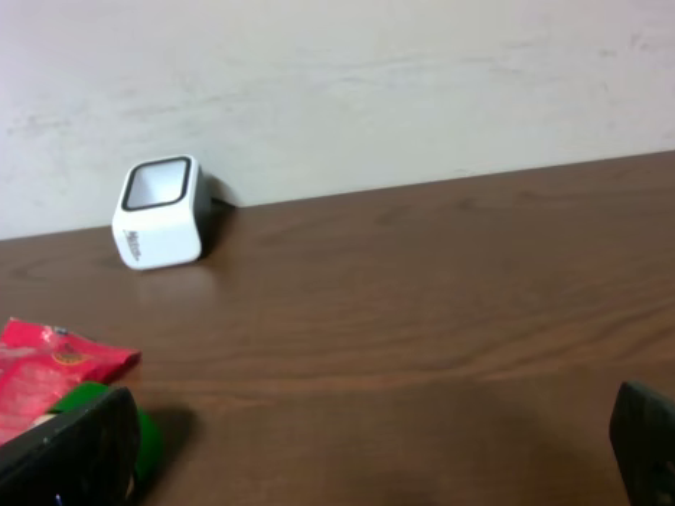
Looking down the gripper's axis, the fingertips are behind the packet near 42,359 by 8.0 in.
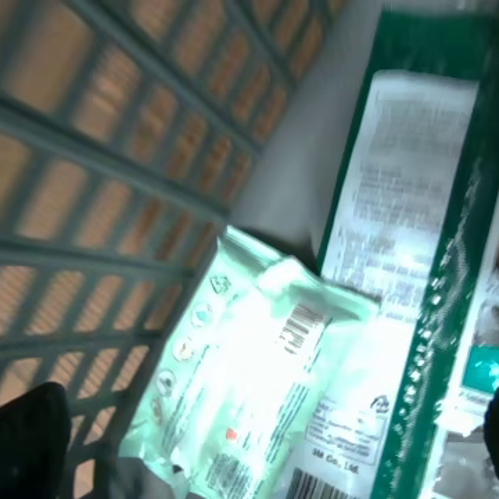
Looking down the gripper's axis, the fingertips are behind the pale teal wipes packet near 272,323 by 4.2 in.
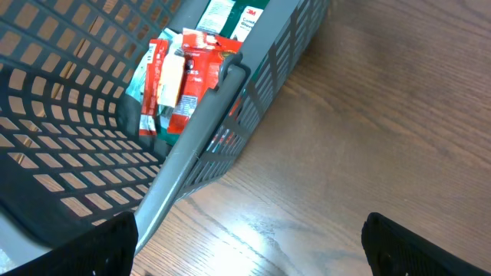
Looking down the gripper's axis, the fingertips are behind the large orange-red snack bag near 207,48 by 13.2 in.
